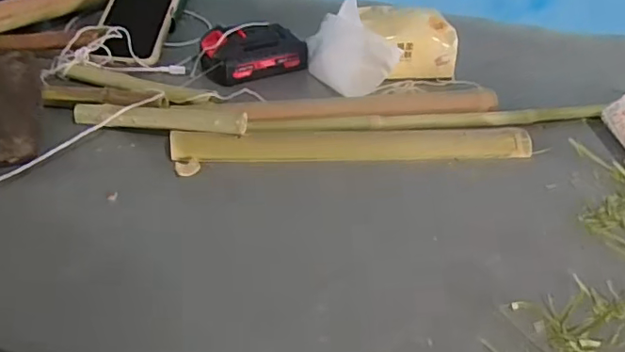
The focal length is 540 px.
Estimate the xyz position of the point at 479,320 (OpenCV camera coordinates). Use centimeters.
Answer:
(11.3, 9.8, 36.7)

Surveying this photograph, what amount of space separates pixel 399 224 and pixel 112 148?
0.267 m

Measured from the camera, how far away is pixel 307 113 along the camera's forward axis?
53.7 centimetres

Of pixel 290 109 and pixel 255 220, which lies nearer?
pixel 255 220

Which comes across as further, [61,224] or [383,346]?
[61,224]

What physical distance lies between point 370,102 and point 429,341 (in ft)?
0.926

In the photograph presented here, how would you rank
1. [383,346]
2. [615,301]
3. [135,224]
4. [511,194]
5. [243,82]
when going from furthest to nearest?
1. [243,82]
2. [511,194]
3. [135,224]
4. [615,301]
5. [383,346]

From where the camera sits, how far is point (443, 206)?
1.495 ft

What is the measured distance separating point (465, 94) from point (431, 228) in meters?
0.202

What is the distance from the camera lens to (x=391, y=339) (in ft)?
1.164

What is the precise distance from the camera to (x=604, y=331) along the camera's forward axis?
364mm

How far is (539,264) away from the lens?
1.351 ft

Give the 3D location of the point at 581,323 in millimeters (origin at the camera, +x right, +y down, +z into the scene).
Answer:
(183, 100, 369)

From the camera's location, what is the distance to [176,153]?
0.484 meters

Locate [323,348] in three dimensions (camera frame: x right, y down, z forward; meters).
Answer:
(0.007, 0.110, 0.345)

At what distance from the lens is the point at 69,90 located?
1.724 ft

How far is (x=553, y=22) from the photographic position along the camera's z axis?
1195 mm

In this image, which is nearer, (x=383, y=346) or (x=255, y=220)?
(x=383, y=346)

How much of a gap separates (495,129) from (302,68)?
9.29 inches

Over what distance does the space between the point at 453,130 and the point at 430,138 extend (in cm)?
2.7

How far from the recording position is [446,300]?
1.242 feet

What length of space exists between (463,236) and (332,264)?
0.365ft

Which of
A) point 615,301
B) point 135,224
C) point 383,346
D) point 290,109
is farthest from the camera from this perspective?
point 290,109
